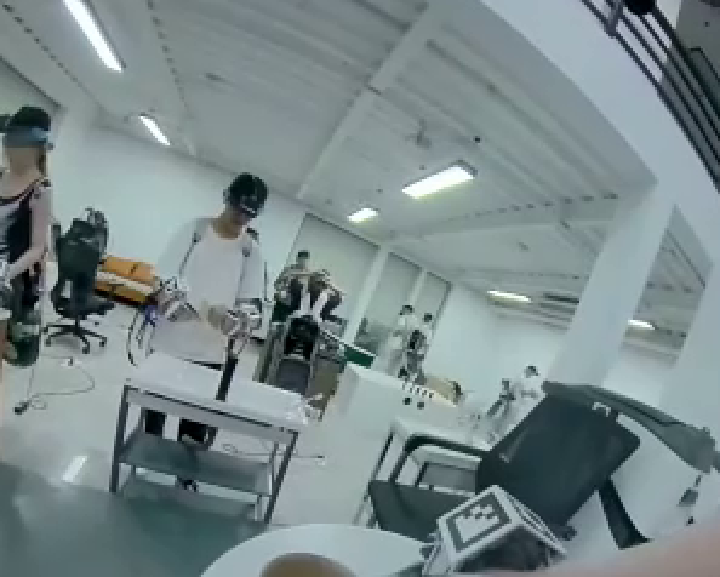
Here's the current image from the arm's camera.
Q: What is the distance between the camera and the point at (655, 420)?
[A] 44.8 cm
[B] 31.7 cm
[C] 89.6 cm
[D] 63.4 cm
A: [C]
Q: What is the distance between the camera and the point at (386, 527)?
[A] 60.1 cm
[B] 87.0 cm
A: [B]
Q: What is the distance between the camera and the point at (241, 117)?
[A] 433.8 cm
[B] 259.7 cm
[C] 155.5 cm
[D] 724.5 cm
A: [A]
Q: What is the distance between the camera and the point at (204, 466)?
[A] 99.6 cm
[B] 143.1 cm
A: [B]
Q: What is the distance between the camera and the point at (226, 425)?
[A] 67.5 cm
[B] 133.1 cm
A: [B]
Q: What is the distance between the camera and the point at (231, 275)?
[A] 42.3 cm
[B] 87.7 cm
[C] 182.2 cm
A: [C]
